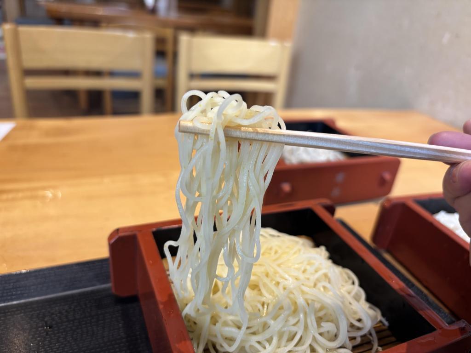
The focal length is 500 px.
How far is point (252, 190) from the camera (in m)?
0.763
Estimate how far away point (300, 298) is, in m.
0.804
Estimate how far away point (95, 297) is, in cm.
84.8
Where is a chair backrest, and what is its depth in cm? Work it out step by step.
Location: (77, 59)
Opposite edges: (6, 57), (152, 64)
Apparent size = sqrt((152 - 6)**2 + (64 - 57)**2) = 146 px
Actual size ~ 41.0 cm
Depth = focal length * actual size / apparent size = 500 * 41.0 / 146 = 140.4 cm
